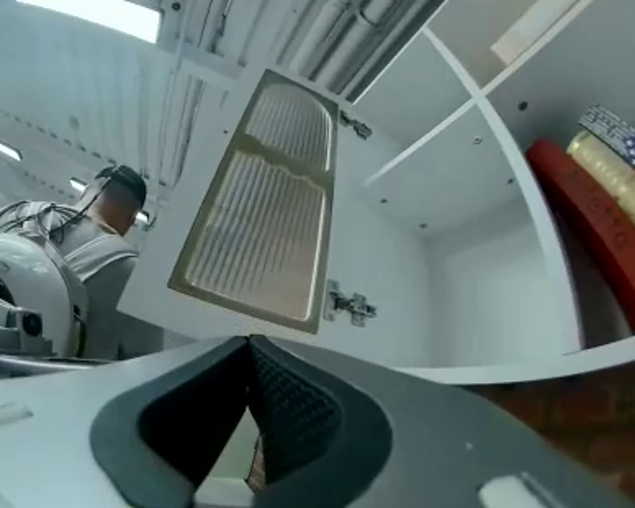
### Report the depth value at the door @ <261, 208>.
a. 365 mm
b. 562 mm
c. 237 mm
a.

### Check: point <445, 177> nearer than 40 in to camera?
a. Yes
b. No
a.

